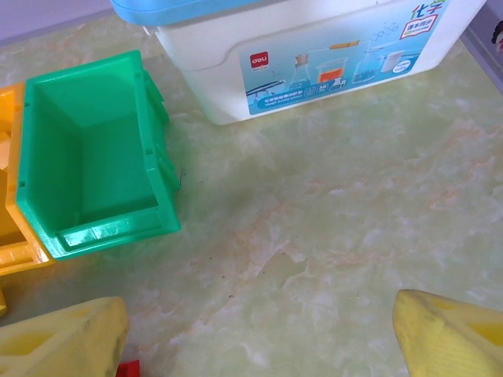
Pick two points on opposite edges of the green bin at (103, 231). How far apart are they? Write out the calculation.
Physical span ≈ 18.5 cm
Opposite edges: (53, 72), (98, 250)
Span in the image = √((98 − 53)² + (250 − 72)²) = 184 px
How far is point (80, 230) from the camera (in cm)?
27.2
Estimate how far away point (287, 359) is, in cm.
25.8
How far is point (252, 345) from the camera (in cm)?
26.5
